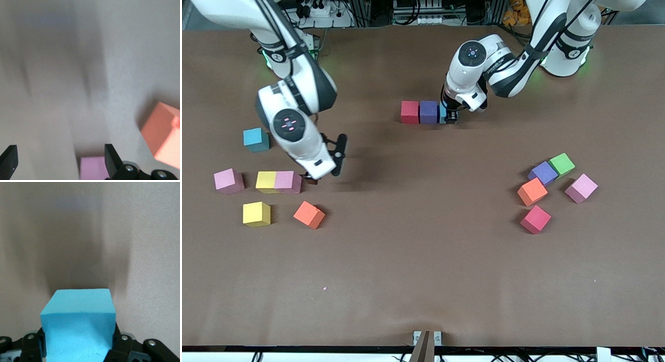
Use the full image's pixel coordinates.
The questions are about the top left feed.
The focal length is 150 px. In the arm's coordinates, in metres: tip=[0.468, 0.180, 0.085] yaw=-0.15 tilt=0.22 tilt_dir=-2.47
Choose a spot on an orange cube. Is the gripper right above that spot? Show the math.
Orange cube: pixel (171, 135)
Where the gripper would land: (72, 113)
Gap right in the image ≈ 0.127 m
Gap up in the image ≈ 0.004 m
Image right, in the arm's axes = (cos(yaw), sin(yaw)) = (cos(-0.15), sin(-0.15)) = (0.989, -0.149)
Image up, in the arm's axes = (-sin(yaw), cos(yaw)) = (0.149, 0.989)
Move = gap right * image right + gap up * image up = 0.127 * (0.989, -0.149) + 0.004 * (0.149, 0.989) = (0.126, -0.015) m
New position = tip + move = (0.468, 0.180) + (0.126, -0.015) = (0.594, 0.165) m
Length of the move = sqrt(0.126^2 + (-0.015)^2) = 0.127 m
Lined up (within 0.02 m)? 0.127 >= 0.02, so no
